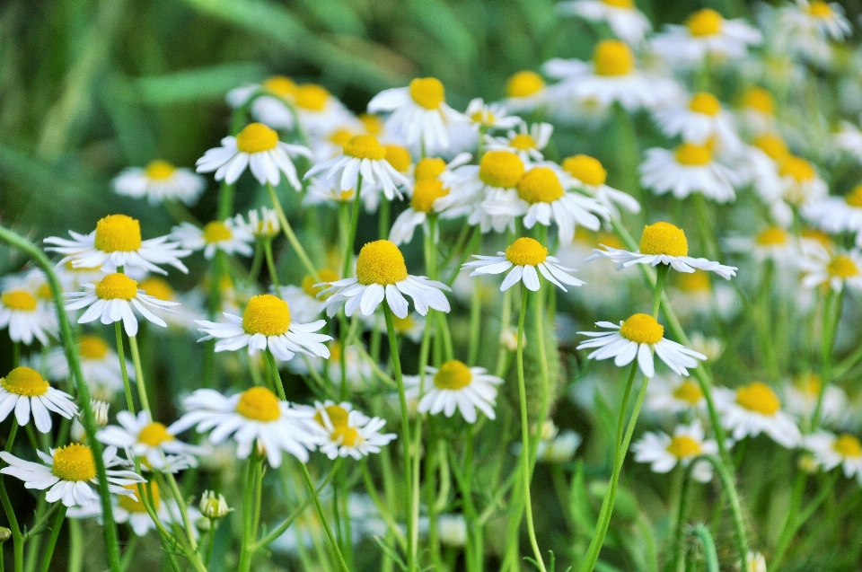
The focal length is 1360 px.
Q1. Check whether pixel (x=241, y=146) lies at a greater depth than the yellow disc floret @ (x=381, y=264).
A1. yes

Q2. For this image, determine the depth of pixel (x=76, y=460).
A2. approximately 22.7 cm

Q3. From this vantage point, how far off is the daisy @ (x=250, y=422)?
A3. approximately 20.3 cm

